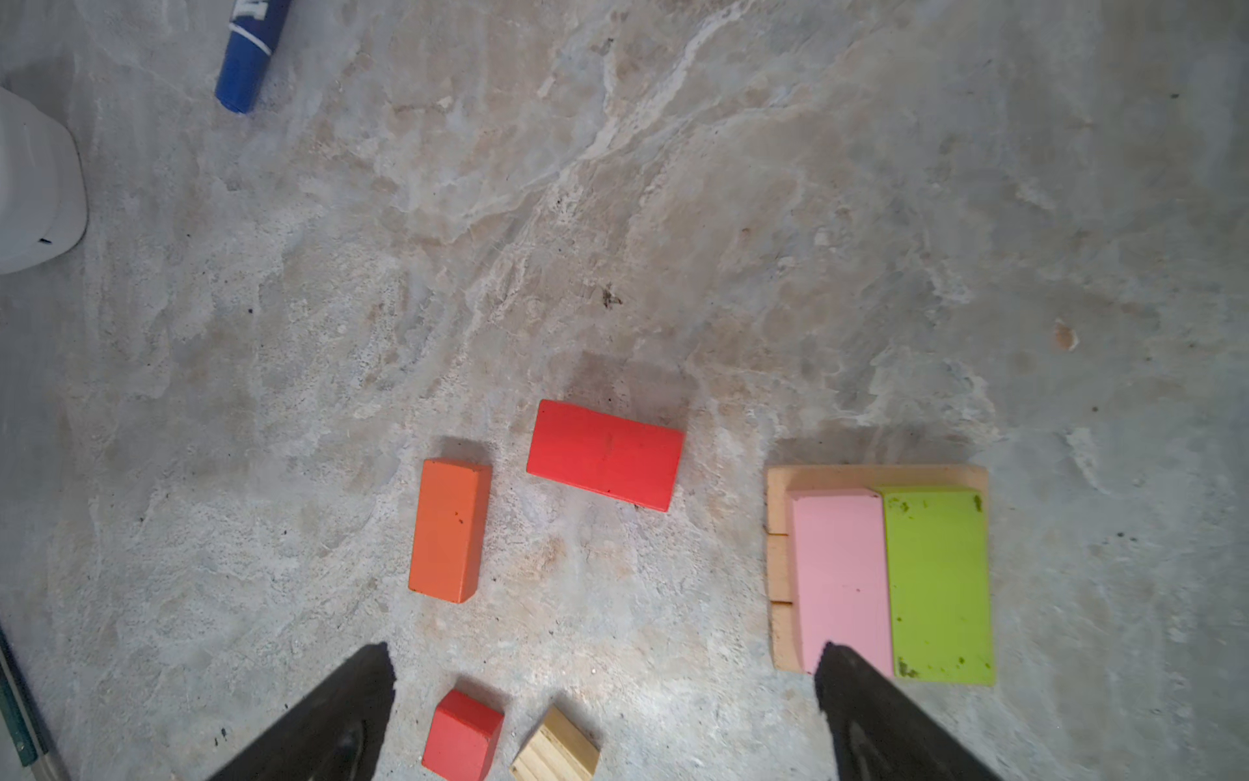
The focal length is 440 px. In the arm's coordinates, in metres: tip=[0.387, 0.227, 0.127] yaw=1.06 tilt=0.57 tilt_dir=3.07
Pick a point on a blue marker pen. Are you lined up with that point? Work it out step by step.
Blue marker pen: pixel (236, 77)
Going straight down, the gripper lands at: (660, 550)
Offset right in the picture ≈ -0.224 m
Offset up in the picture ≈ 0.232 m
Picture right, in the arm's axes = (cos(yaw), sin(yaw)) = (cos(1.06), sin(1.06)) = (0.489, 0.872)
Picture up, in the arm's axes = (-sin(yaw), cos(yaw)) = (-0.872, 0.489)
Move = offset right × picture right + offset up × picture up = -0.224 × (0.489, 0.872) + 0.232 × (-0.872, 0.489) = (-0.312, -0.082) m
Target = tip + move = (0.387, 0.227) + (-0.312, -0.082) = (0.075, 0.145) m
Distance to move = √((-0.312)² + (-0.082)²) = 0.323 m
Lined up (within 0.02 m)? 0.323 ≥ 0.02, so no
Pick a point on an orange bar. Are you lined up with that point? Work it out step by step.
Orange bar: pixel (453, 500)
Going straight down, the gripper lands at: (660, 550)
Offset right in the picture ≈ -0.095 m
Offset up in the picture ≈ 0.021 m
Picture right, in the arm's axes = (cos(yaw), sin(yaw)) = (cos(1.06), sin(1.06)) = (0.489, 0.872)
Picture up, in the arm's axes = (-sin(yaw), cos(yaw)) = (-0.872, 0.489)
Move = offset right × picture right + offset up × picture up = -0.095 × (0.489, 0.872) + 0.021 × (-0.872, 0.489) = (-0.065, -0.073) m
Target = tip + move = (0.387, 0.227) + (-0.065, -0.073) = (0.322, 0.154) m
Distance to move = √((-0.065)² + (-0.073)²) = 0.098 m
Lined up (within 0.02 m)? 0.098 ≥ 0.02, so no
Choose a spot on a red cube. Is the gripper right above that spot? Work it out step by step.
Red cube: pixel (466, 727)
Going straight down, the gripper lands at: (660, 550)
Offset right in the picture ≈ -0.089 m
Offset up in the picture ≈ -0.079 m
Picture right, in the arm's axes = (cos(yaw), sin(yaw)) = (cos(1.06), sin(1.06)) = (0.489, 0.872)
Picture up, in the arm's axes = (-sin(yaw), cos(yaw)) = (-0.872, 0.489)
Move = offset right × picture right + offset up × picture up = -0.089 × (0.489, 0.872) + (-0.079) × (-0.872, 0.489) = (0.025, -0.116) m
Target = tip + move = (0.387, 0.227) + (0.025, -0.116) = (0.412, 0.111) m
Distance to move = √(0.025² + (-0.116)²) = 0.119 m
Lined up (within 0.02 m)? 0.119 ≥ 0.02, so no
